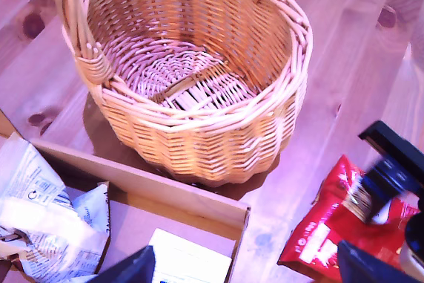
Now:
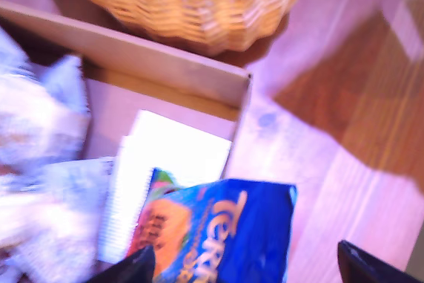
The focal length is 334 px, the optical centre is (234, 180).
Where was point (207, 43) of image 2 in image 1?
[214, 179]
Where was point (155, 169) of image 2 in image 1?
[163, 282]
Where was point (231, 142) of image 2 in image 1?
[232, 260]
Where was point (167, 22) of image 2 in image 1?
[184, 165]
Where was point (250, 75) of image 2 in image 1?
[248, 207]
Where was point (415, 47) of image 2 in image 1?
hidden
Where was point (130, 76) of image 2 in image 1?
[147, 199]
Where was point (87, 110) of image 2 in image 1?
[107, 228]
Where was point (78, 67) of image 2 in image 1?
[104, 193]
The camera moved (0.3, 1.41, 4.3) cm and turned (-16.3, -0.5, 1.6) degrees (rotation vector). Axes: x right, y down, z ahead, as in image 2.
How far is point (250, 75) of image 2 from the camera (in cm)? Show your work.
Match in image 1: (248, 207)
Lens distortion: small
Corrected for the turn = (248, 207) rotated by (16.3, 0.5, -1.6) degrees = (251, 111)
Parallax in y = 111 - 75 = 36 px
Pixels from centre = 111 - 180 = -69 px
Depth = (focal length * move down - pixels from centre * move ahead) / parallax = (334 * 1.41 - (-69) * 4.3) / 36 = (470.94 - (-296.7)) / 36 = 767.64 / 36 = 21.3 cm
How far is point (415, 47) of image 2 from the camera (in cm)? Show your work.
Match in image 1: hidden, so can't triangulate
Estimated depth: about 29.1 cm
